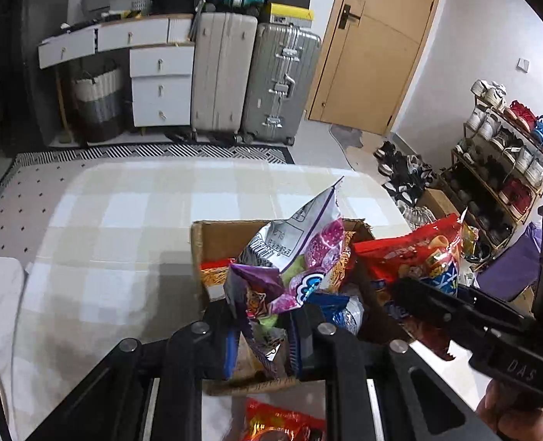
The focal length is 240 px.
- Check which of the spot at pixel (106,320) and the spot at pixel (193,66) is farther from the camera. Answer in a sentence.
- Of the pair the spot at pixel (106,320) and the spot at pixel (193,66), the one farther out is the spot at pixel (193,66).
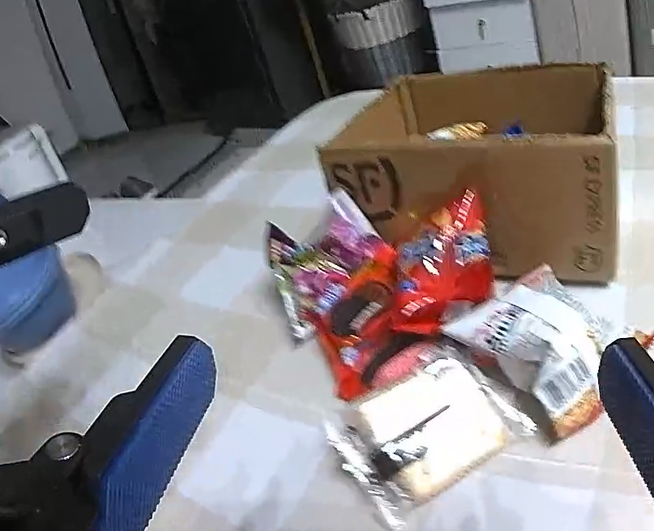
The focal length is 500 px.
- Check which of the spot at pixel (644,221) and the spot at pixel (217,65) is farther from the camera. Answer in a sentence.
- Of the pair the spot at pixel (644,221) and the spot at pixel (217,65), the one farther out is the spot at pixel (217,65).
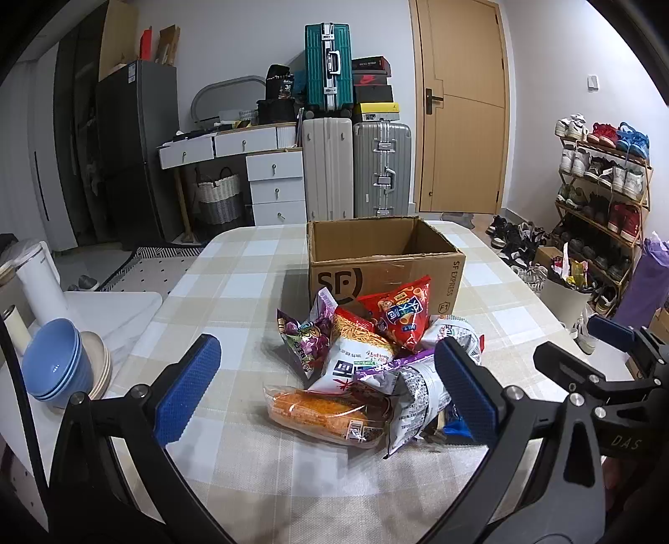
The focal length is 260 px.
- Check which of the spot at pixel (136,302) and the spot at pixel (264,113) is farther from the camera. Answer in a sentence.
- Of the pair the spot at pixel (136,302) and the spot at pixel (264,113), the one farther out is the spot at pixel (264,113).
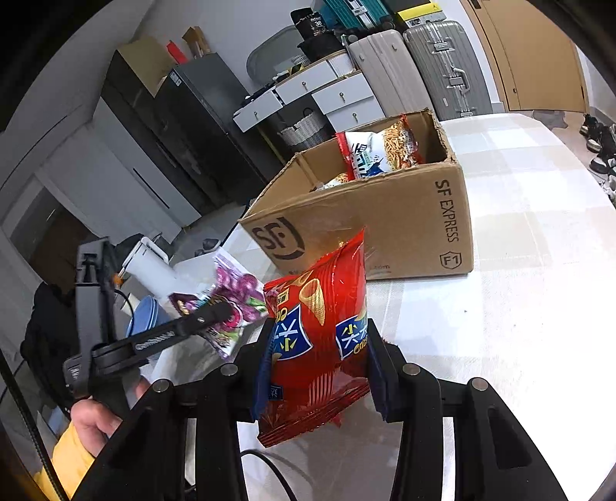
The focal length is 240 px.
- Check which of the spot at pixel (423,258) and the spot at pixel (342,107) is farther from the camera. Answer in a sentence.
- Of the pair the spot at pixel (423,258) and the spot at pixel (342,107), the one farther out is the spot at pixel (342,107).
